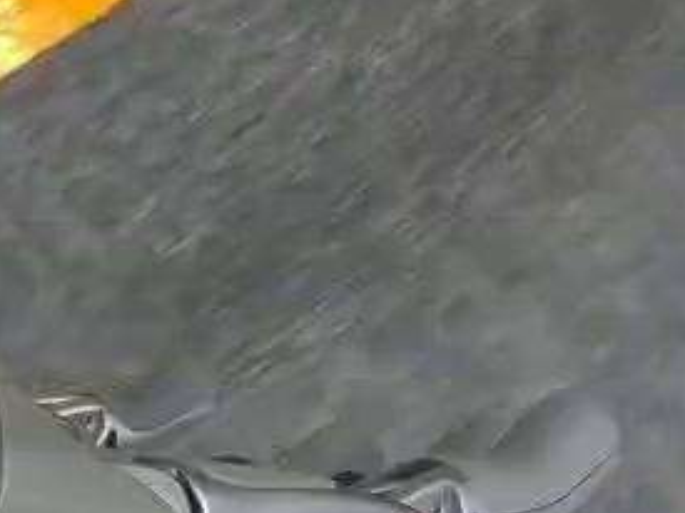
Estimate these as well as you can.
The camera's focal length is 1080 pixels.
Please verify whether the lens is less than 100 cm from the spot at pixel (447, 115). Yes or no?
Yes
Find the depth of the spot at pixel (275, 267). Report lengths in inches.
31.5 in
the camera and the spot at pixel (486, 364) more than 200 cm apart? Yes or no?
No
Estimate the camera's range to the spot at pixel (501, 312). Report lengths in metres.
0.827 m
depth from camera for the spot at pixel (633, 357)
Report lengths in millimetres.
843 mm
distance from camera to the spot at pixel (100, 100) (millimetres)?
792 mm
